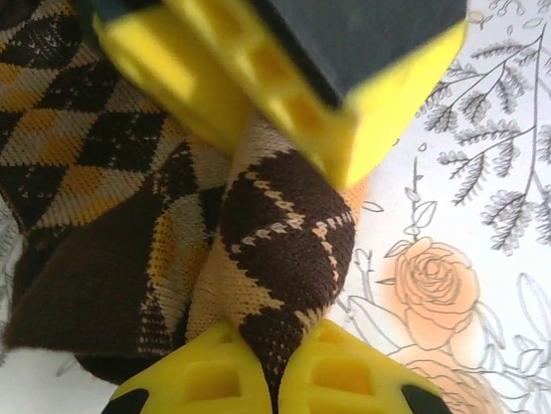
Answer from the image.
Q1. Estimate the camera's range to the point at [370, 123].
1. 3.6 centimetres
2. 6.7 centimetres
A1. 2.

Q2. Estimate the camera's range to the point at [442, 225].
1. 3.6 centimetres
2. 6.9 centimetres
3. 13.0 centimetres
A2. 3.

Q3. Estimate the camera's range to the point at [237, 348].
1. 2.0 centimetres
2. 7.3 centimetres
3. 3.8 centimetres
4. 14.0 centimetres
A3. 2.

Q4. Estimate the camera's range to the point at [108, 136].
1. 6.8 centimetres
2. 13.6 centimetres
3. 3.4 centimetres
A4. 2.

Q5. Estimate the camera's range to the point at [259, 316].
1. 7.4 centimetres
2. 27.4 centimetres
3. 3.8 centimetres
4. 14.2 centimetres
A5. 1.

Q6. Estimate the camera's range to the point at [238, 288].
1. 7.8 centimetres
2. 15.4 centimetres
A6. 1.

